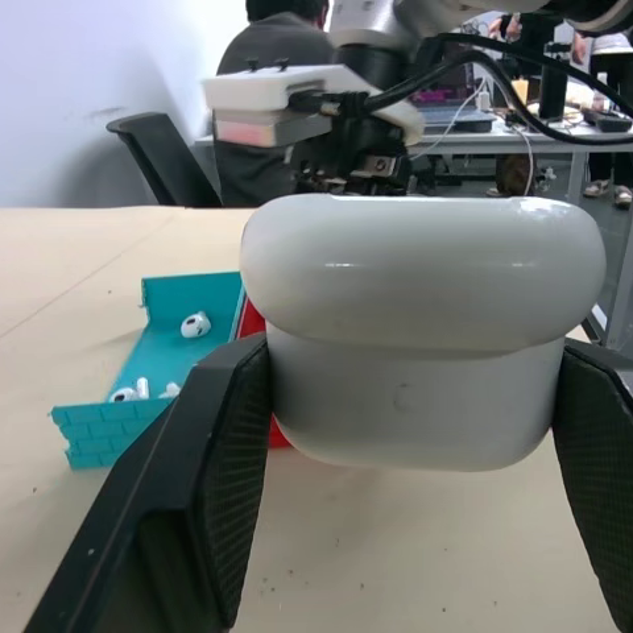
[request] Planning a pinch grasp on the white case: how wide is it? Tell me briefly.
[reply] Somewhere near 4.9 cm.
